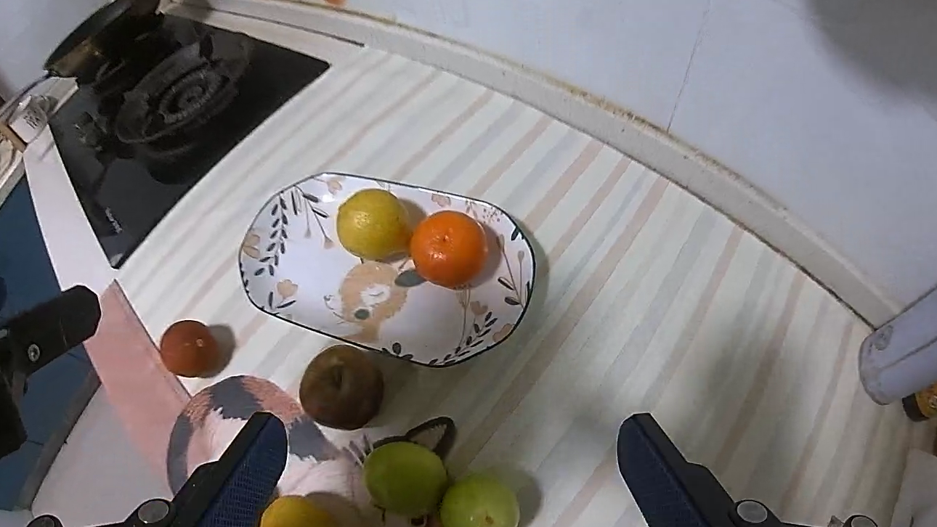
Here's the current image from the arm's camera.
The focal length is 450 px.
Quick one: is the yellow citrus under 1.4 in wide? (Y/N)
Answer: N
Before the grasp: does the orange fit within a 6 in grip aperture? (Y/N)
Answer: Y
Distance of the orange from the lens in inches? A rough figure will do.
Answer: 14 in
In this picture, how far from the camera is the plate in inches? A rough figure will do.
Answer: 15 in
